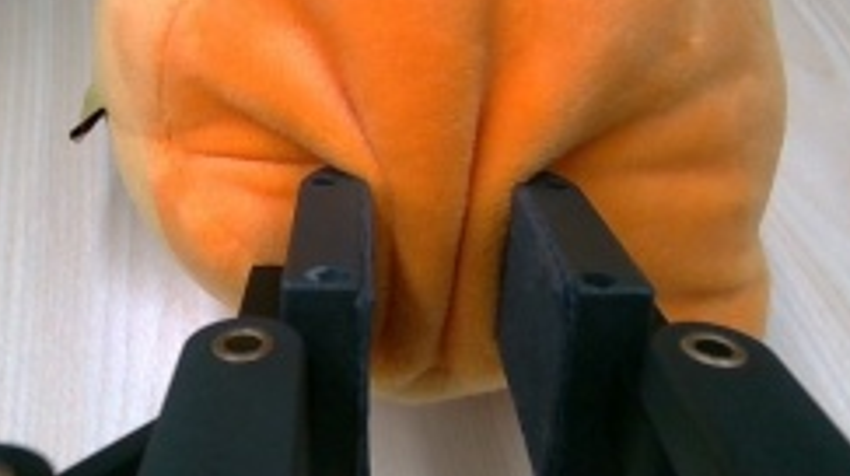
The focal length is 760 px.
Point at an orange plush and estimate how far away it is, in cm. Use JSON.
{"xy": [435, 1], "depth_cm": 8.3}
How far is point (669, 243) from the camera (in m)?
0.099
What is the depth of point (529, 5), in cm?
8.5
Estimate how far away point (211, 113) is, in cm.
9.2
